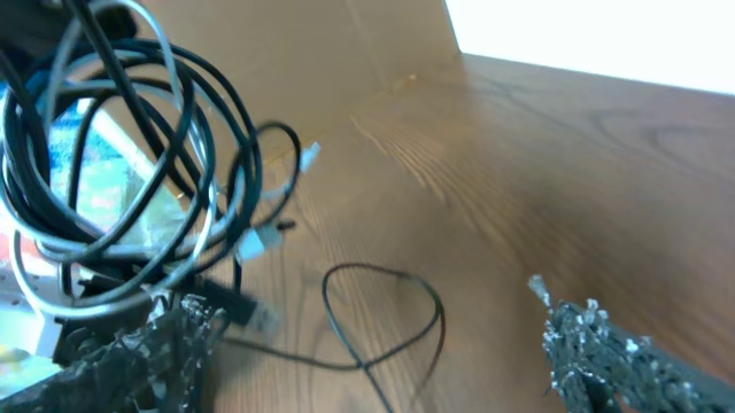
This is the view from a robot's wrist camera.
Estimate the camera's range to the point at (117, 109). 80.1 centimetres.
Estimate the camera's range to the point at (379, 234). 53.2 centimetres.
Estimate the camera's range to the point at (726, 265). 30.4 centimetres.
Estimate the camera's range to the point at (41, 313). 34.1 centimetres.
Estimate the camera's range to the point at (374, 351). 38.7 centimetres.
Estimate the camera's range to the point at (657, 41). 49.4 centimetres.
